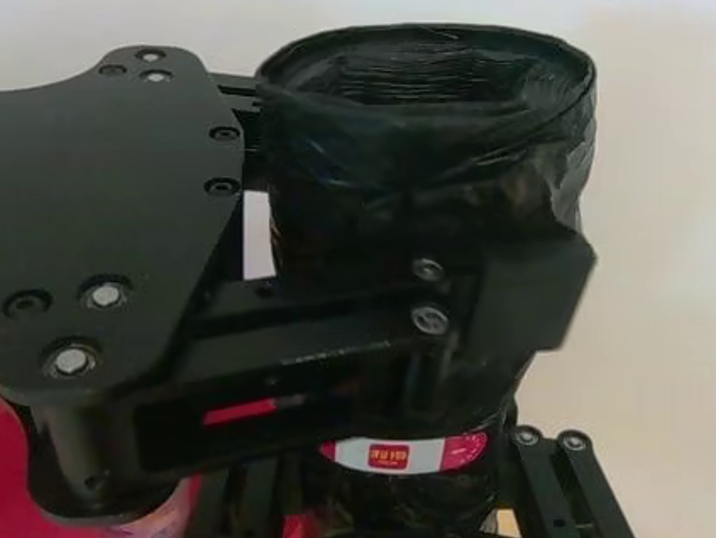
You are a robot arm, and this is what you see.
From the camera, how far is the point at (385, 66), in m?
0.121 meters.
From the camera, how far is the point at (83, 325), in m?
0.082 meters.
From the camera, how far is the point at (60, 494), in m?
0.080 meters.
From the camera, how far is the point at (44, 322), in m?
0.082 meters.
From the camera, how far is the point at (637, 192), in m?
0.239 meters.
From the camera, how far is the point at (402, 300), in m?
0.094 meters.
